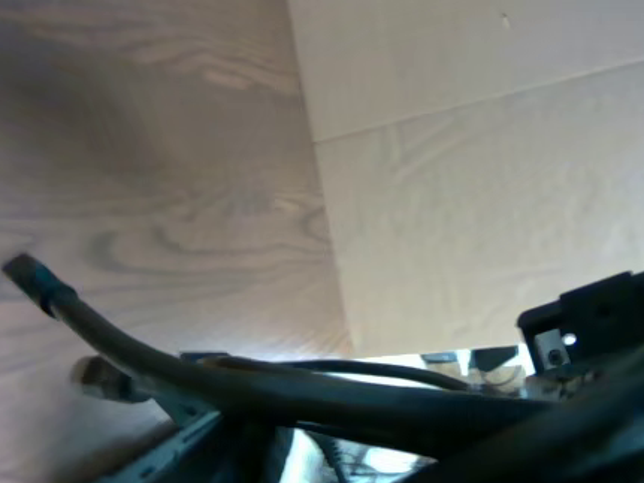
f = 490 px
proximity winner the spot at pixel (371, 299) vs the spot at pixel (501, 78): The spot at pixel (501, 78).
less depth (the spot at pixel (112, 220) vs the spot at pixel (446, 0)): The spot at pixel (112, 220).
the spot at pixel (57, 84)–the spot at pixel (57, 237) distance: 14.0 cm.
farther item, the spot at pixel (57, 84) vs the spot at pixel (354, 177): The spot at pixel (354, 177).
the spot at pixel (57, 237) depth: 44.1 cm.
